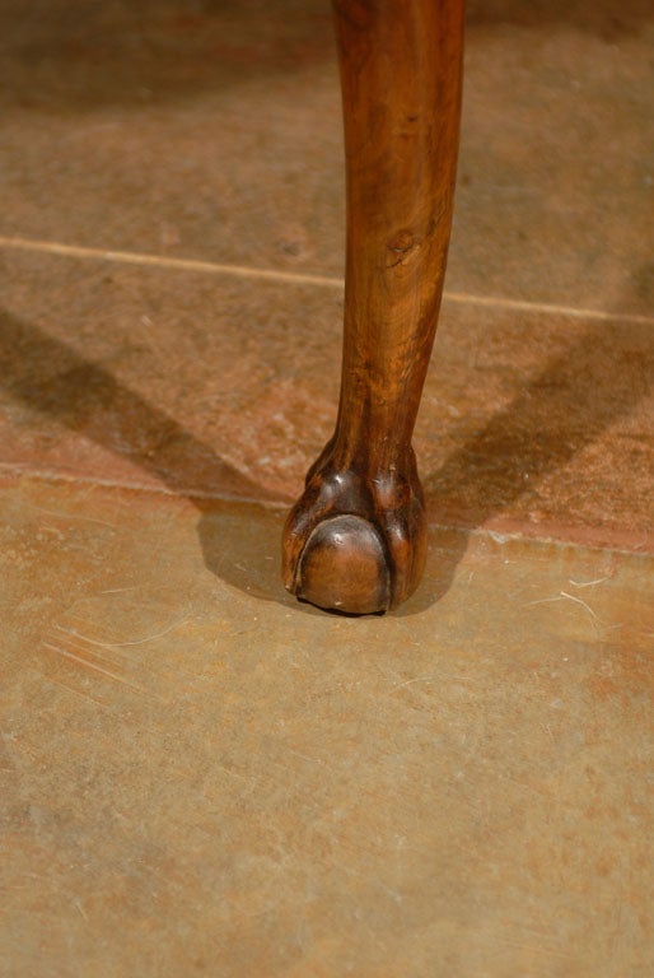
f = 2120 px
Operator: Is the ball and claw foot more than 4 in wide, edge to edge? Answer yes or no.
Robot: No.
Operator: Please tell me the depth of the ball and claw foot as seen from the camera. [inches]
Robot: 37.2
